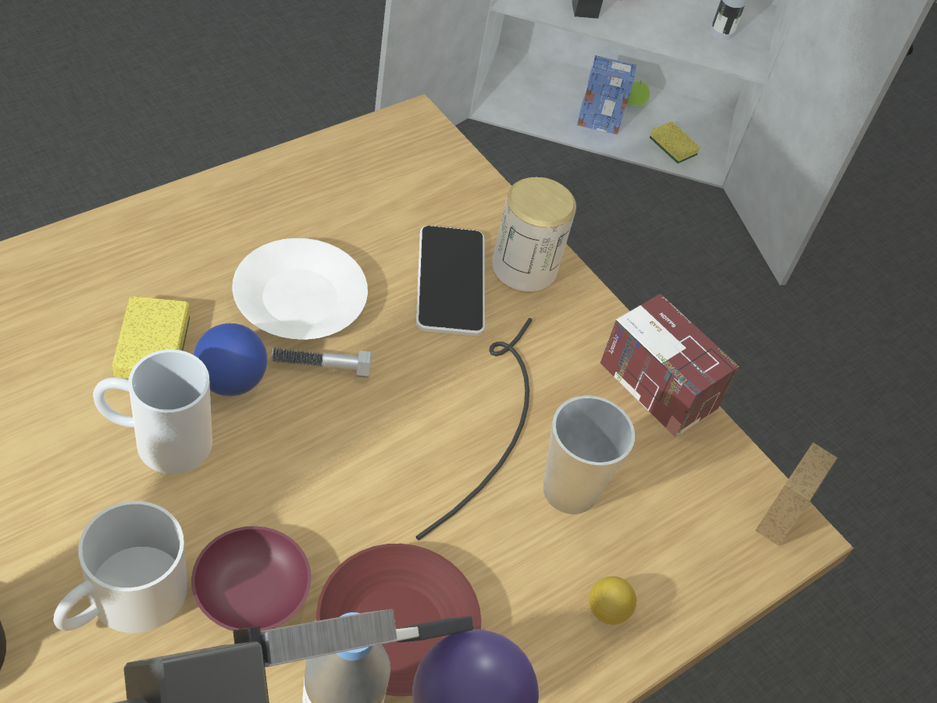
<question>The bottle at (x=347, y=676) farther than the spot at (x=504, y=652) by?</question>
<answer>0.22 meters</answer>
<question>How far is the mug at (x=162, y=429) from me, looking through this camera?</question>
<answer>1.05 meters</answer>
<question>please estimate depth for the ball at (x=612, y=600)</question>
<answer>1.05 meters</answer>
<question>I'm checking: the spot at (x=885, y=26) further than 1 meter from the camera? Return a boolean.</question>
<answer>true</answer>
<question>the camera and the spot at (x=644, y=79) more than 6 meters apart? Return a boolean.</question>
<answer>false</answer>
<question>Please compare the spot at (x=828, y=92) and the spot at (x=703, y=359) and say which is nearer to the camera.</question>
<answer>the spot at (x=703, y=359)</answer>
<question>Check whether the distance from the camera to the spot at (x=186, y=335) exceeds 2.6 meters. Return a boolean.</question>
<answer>false</answer>
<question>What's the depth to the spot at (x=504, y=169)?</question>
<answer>2.63 meters</answer>
